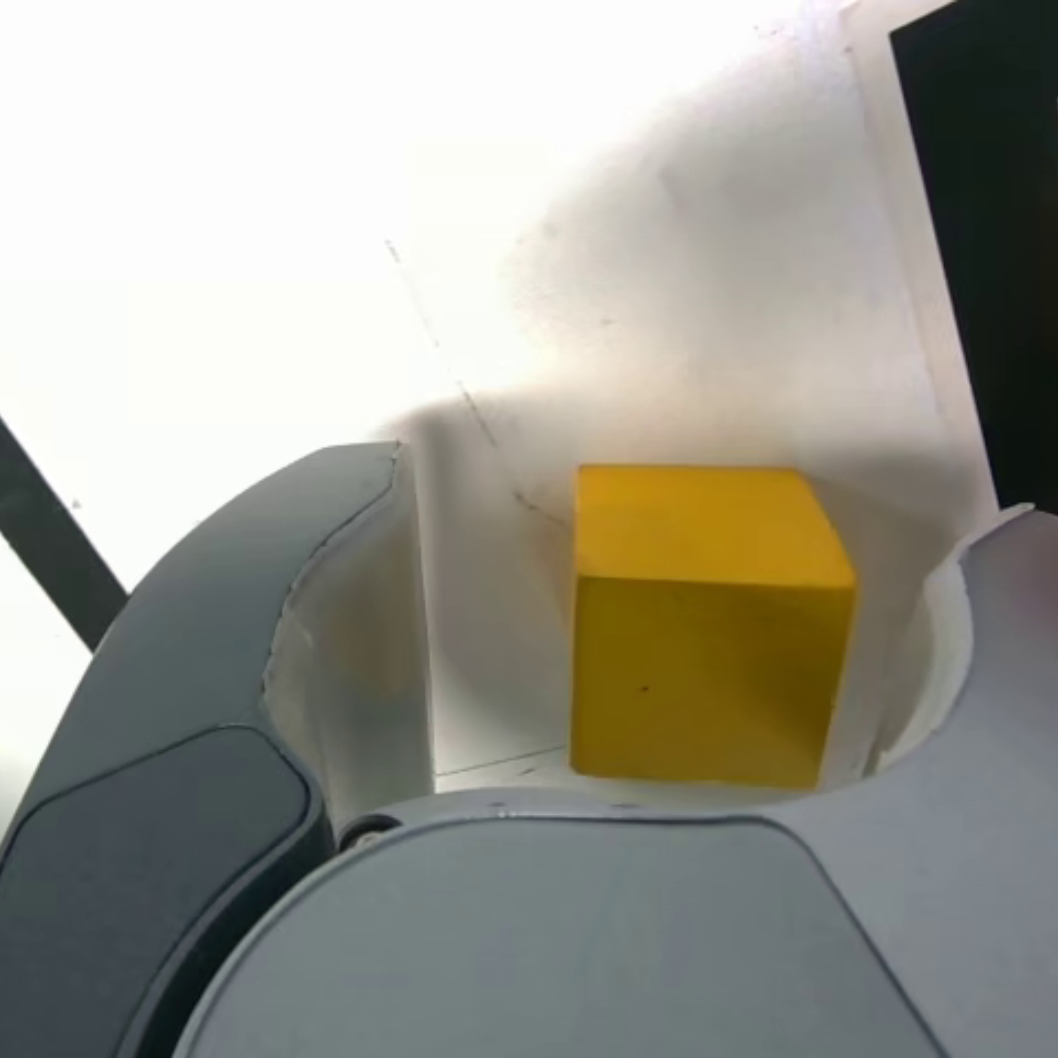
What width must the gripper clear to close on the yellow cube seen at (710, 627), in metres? 0.039 metres
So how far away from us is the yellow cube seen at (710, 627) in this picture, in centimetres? 12.7 centimetres
